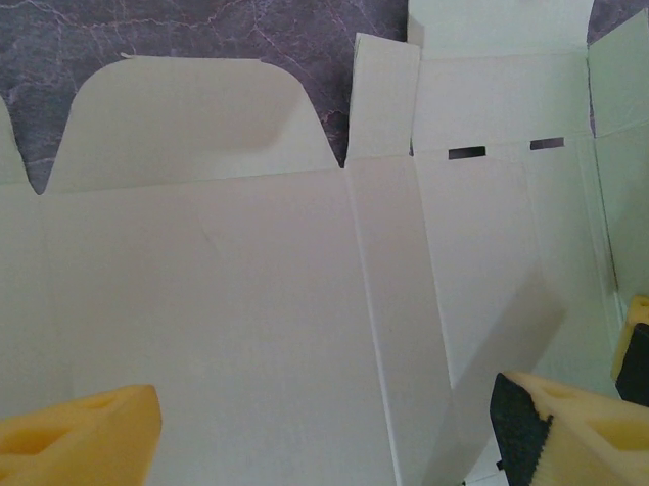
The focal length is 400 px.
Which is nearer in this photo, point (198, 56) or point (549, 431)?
point (549, 431)

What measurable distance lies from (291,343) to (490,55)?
0.16 meters

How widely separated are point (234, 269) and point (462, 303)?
0.11 meters

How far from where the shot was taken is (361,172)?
16.6 cm

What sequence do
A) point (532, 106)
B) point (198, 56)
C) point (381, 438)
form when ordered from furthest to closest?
point (532, 106), point (381, 438), point (198, 56)

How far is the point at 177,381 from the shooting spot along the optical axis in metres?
0.13

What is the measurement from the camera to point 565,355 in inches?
8.16

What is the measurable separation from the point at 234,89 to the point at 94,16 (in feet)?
0.15

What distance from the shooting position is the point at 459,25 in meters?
0.19

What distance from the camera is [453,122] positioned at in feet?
0.61

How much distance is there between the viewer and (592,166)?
0.665 ft

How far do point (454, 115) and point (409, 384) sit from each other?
123 mm

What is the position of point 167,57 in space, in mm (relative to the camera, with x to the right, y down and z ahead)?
(-53, -62, 133)

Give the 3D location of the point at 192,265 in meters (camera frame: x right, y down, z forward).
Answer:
(-0.045, 0.008, 0.135)

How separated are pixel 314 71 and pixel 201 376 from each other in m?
0.12

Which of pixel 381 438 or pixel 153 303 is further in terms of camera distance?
pixel 381 438

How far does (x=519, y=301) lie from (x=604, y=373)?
6.3 cm

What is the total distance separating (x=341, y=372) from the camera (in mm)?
159

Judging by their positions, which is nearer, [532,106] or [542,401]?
[542,401]

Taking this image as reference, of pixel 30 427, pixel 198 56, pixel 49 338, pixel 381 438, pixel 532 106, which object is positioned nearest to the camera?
pixel 30 427

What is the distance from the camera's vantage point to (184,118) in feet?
0.44

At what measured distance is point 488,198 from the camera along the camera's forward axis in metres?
0.19

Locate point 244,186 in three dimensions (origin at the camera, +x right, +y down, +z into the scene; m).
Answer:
(-0.029, -0.020, 0.144)
